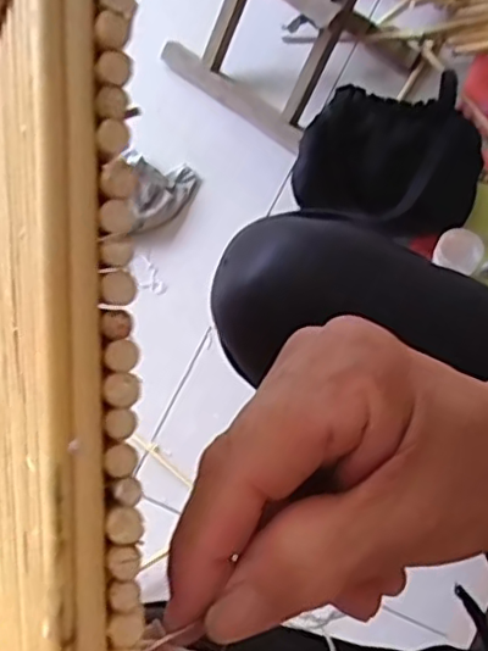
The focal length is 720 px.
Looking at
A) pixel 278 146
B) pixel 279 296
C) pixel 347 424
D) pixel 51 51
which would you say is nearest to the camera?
pixel 51 51

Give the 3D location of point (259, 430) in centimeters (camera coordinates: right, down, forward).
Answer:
(0.4, 2.6, 17.6)

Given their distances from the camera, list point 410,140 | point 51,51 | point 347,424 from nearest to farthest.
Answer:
point 51,51 < point 347,424 < point 410,140

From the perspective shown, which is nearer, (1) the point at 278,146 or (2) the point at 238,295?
(2) the point at 238,295

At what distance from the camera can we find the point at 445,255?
821mm

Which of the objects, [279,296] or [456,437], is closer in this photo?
[456,437]

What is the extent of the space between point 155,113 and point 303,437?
2.863 feet

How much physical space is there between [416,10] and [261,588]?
0.96 metres

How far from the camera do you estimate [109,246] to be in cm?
15.5

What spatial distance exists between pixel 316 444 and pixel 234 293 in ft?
0.88

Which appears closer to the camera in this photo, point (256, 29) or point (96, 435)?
point (96, 435)

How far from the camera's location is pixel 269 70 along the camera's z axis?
1058 millimetres

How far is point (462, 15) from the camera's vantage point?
3.158ft

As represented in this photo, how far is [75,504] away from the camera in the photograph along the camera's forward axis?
0.509ft

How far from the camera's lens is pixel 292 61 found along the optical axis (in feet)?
3.32

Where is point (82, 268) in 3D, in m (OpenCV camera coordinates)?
(-0.034, -0.012, 0.155)

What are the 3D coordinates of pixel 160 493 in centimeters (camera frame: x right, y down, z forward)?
(-9.1, 18.4, 79.7)

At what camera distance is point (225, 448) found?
0.17m

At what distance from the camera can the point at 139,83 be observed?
994 mm

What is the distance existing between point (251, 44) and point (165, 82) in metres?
0.14

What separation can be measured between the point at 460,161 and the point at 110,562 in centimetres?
75.1

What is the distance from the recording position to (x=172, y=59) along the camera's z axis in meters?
0.97

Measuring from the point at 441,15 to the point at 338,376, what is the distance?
909mm
